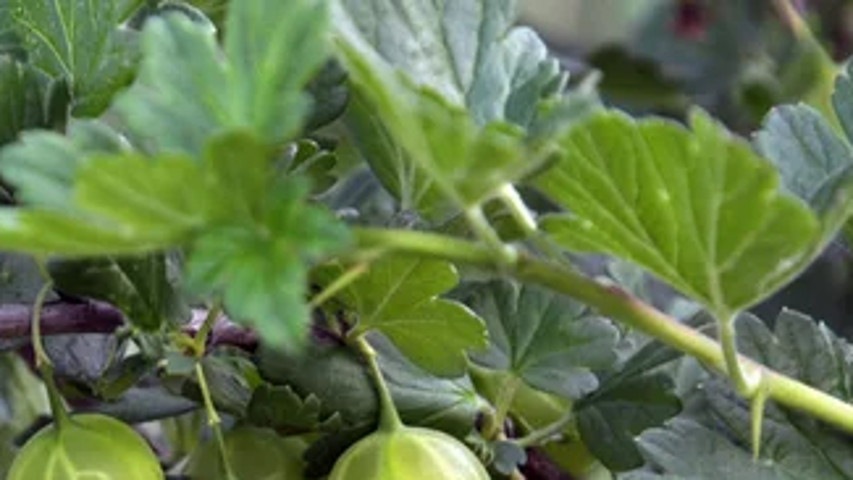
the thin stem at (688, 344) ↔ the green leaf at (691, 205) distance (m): 0.019
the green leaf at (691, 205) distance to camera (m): 0.275
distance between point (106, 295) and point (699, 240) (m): 0.062
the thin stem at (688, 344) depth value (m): 0.289
